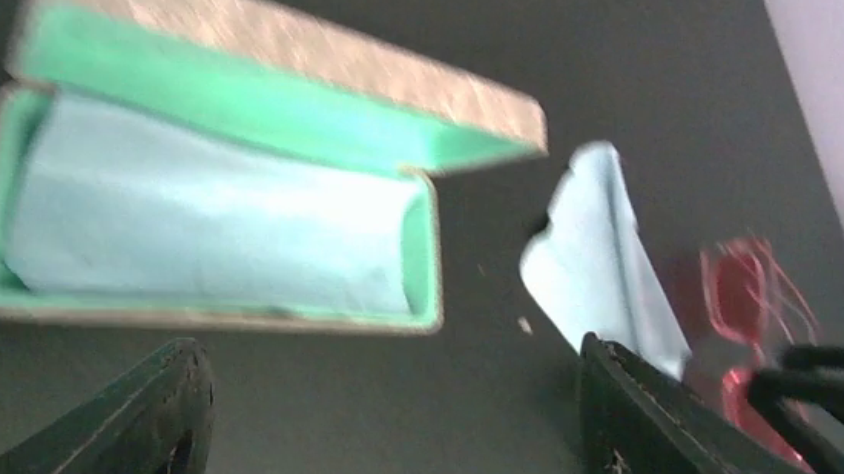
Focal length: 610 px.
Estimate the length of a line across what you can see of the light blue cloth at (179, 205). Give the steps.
Actual span ~ 14.1 cm
Edge pixels: (21, 188), (401, 230)
Span in the image = sqrt((401 - 21)**2 + (230 - 188)**2) = 382 px
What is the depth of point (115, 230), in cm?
19.3
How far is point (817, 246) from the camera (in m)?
0.550
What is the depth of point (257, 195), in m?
0.226
